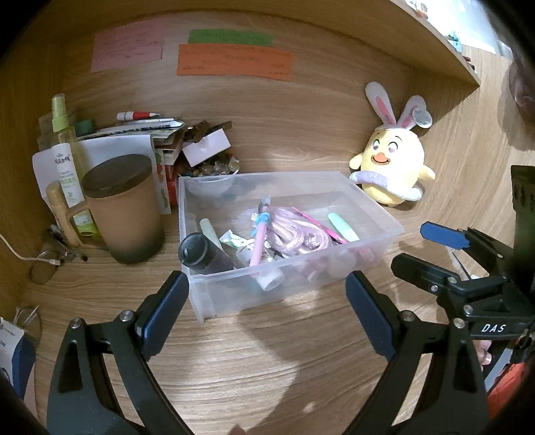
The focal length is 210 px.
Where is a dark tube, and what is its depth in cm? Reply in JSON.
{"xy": [204, 254], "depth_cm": 13.0}
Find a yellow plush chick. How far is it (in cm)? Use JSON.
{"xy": [391, 167], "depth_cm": 34.9}
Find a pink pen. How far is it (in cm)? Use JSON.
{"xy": [259, 230], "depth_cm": 21.2}
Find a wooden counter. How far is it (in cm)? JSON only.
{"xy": [261, 361], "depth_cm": 15.6}
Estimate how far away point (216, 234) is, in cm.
26.4
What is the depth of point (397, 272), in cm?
12.3
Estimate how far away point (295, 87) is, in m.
0.339
